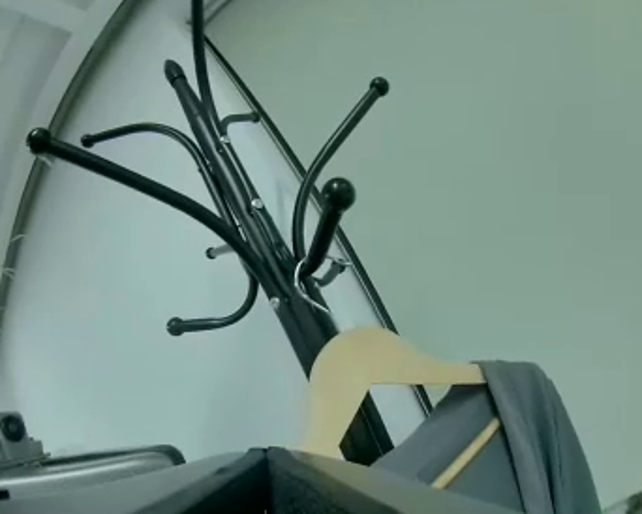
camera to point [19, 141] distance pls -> It's about 910 millimetres away.
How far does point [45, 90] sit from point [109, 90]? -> Just about 354 millimetres.
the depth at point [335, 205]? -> Around 189 millimetres.
